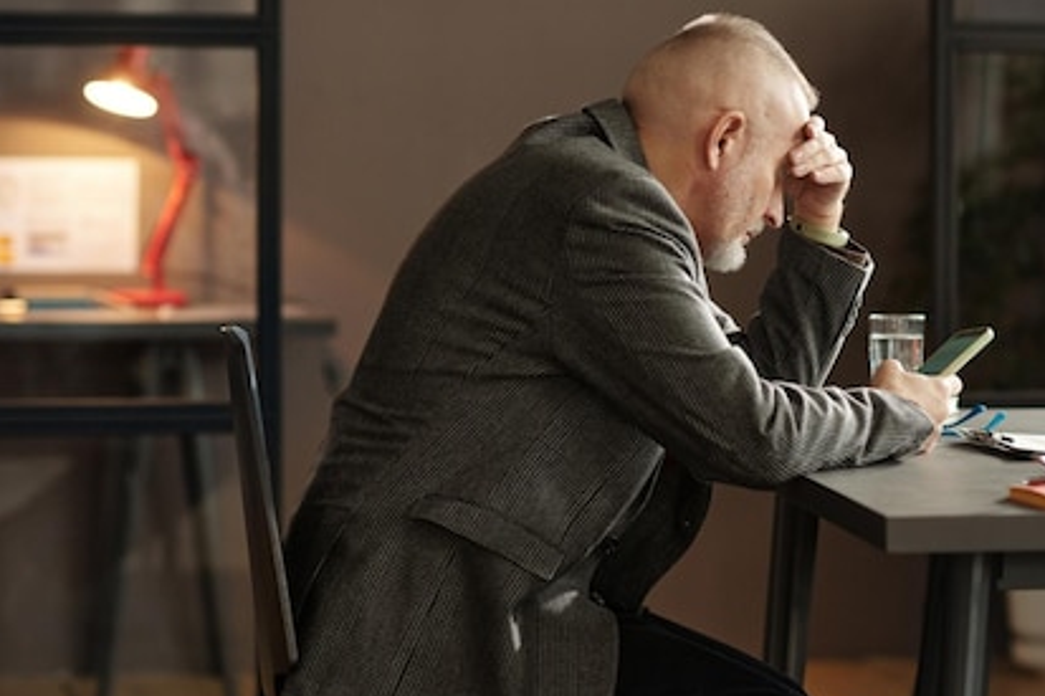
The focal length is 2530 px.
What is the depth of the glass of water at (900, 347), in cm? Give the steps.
Edge pixels: (873, 312), (873, 376)
Physical size ≈ 8.0 cm
Size in pixels = 376 - 312 = 64 px
Distance = focal length · physical size / size in pixels = 2530 · 8.0 / 64 = 316.2 cm
